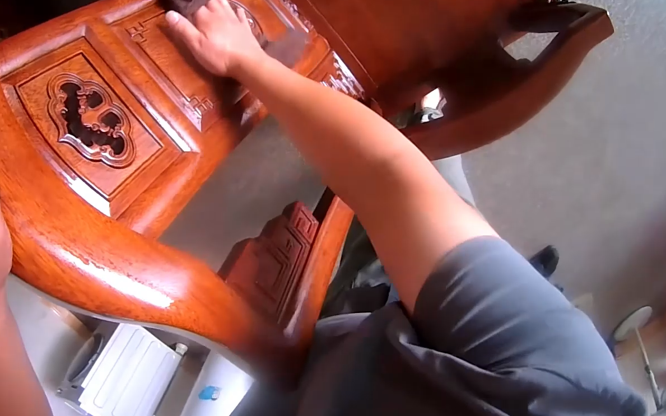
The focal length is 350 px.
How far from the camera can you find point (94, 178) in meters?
0.244

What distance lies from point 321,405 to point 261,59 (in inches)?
14.05

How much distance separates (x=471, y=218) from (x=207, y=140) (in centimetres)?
29.3

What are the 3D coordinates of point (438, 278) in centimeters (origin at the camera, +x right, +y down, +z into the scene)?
(7.1, 4.7, 22.0)

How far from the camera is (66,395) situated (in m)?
1.433

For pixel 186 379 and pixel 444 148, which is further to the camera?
pixel 186 379

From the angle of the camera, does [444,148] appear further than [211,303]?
Yes

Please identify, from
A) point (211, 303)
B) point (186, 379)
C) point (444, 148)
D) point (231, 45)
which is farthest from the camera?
point (186, 379)

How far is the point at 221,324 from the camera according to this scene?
28.6 cm

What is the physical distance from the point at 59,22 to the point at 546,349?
1.579ft

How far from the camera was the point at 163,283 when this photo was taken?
255 mm

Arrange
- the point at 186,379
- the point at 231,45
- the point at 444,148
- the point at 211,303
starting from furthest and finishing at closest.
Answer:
the point at 186,379 > the point at 444,148 > the point at 231,45 > the point at 211,303

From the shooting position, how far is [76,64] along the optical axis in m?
0.250

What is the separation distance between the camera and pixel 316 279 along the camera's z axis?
42.8 cm

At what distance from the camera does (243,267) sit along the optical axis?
341 mm

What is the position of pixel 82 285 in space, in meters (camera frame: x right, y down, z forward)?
(-0.182, 0.063, 0.204)

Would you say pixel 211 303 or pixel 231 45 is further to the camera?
pixel 231 45

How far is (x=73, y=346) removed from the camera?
204.9cm

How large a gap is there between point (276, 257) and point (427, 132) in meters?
0.317

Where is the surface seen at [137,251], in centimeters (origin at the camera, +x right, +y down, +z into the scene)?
(-15.7, 3.8, 24.8)

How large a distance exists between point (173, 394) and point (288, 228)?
2046mm

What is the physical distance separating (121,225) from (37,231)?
0.245 feet

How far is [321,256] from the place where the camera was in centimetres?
45.8
